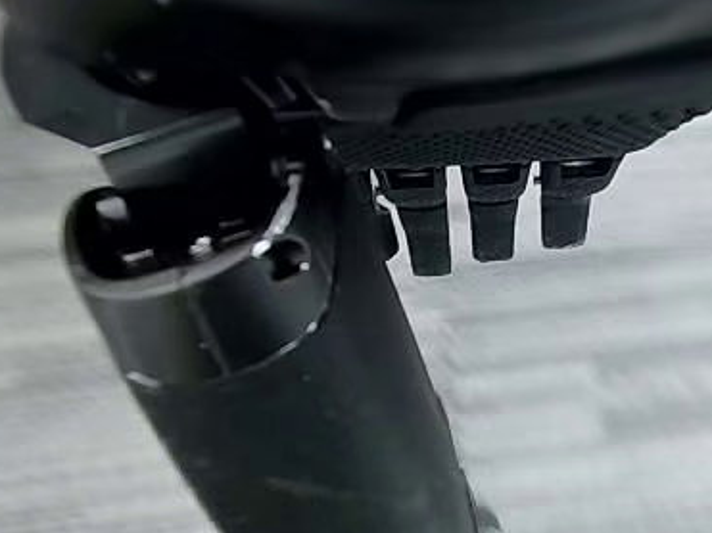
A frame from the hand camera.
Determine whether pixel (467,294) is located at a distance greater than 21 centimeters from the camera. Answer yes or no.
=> yes
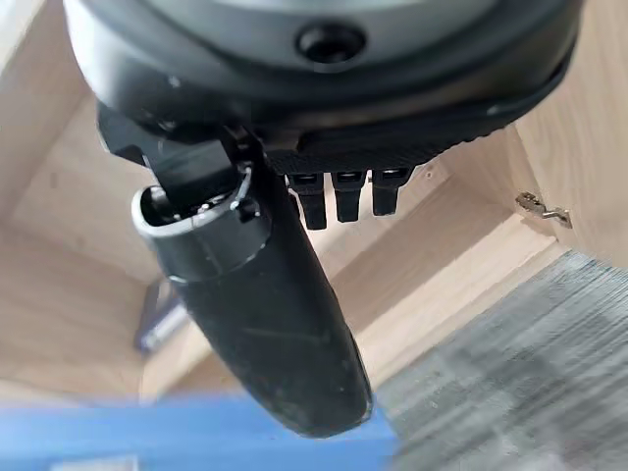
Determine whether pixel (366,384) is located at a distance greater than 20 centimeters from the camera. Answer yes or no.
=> no
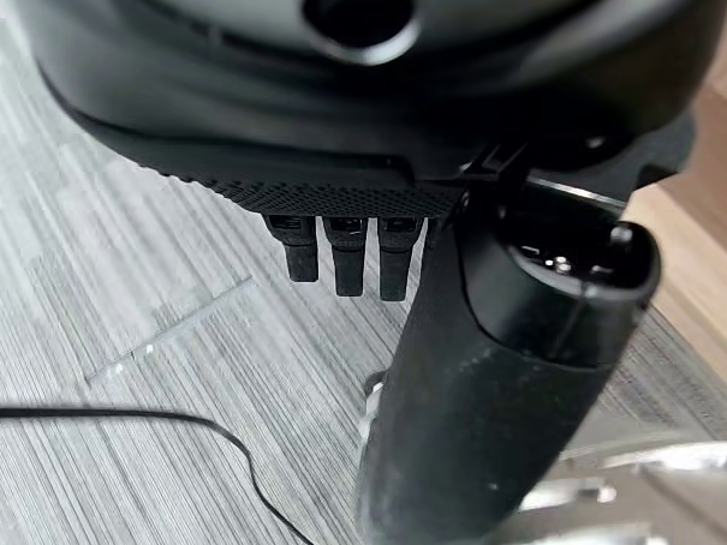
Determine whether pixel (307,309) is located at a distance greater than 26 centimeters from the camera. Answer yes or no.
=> yes
